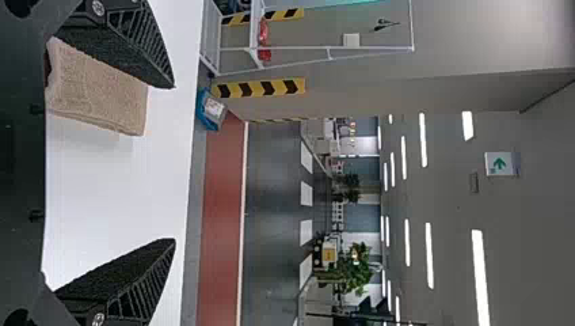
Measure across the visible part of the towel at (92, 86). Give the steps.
Real span ~ 13.3 cm
Edge pixels: (49, 75), (145, 101)
Apparent span = sqrt((145 - 49)**2 + (101 - 75)**2) = 99 px
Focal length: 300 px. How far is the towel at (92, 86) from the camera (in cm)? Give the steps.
Distance = focal length * real span / apparent span = 300 * 13.3 / 99 = 40.3 cm
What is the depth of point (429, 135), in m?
5.930
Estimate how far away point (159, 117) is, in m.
0.544
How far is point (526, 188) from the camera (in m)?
2.631
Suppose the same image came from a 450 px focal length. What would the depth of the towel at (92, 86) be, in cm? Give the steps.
Distance = focal length * real span / apparent span = 450 * 13.3 / 99 = 60.5 cm
